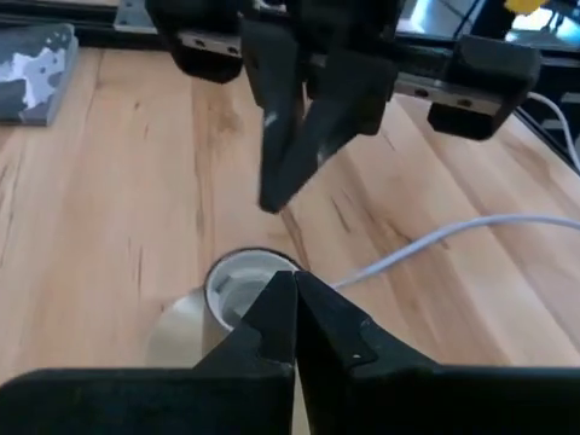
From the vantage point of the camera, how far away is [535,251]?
305mm

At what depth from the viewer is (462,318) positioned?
0.819 ft

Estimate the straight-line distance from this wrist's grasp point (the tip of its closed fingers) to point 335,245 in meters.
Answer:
0.165

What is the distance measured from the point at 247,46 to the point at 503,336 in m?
0.224

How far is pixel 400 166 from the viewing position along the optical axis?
0.354 m

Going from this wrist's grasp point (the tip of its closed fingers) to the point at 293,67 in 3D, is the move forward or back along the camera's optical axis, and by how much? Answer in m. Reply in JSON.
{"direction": "forward", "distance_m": 0.070}

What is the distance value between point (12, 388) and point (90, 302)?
7.76 inches

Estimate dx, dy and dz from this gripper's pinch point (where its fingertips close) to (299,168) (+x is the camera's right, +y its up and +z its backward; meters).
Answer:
(0.001, 0.042, -0.070)

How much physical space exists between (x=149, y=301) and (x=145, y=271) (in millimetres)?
21

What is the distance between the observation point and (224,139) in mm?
333

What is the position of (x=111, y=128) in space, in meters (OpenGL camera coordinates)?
(-0.149, 0.074, -0.316)

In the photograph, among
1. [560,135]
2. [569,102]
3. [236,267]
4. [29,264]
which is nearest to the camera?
[236,267]

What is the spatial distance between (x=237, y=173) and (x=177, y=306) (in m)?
0.126

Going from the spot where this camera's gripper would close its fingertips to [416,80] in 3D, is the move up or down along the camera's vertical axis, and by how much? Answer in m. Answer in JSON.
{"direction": "up", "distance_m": 0.085}

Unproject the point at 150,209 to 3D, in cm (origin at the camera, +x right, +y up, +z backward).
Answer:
(-9.6, 0.5, -26.3)

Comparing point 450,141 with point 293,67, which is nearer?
point 293,67

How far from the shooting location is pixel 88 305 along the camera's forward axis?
207mm

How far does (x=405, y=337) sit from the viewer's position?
23.2cm

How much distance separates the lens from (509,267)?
0.946 ft

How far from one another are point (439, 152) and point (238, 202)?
20.8cm

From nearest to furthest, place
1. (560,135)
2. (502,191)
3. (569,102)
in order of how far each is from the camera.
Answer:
(502,191), (560,135), (569,102)

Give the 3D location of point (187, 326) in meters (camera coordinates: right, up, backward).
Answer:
(-0.054, -0.058, -0.202)

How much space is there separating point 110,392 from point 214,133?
1.045 ft

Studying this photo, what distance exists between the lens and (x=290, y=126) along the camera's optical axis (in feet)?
0.604

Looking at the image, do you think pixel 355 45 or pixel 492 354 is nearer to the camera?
pixel 355 45

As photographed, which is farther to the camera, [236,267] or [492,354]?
[492,354]

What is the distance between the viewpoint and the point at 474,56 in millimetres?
169
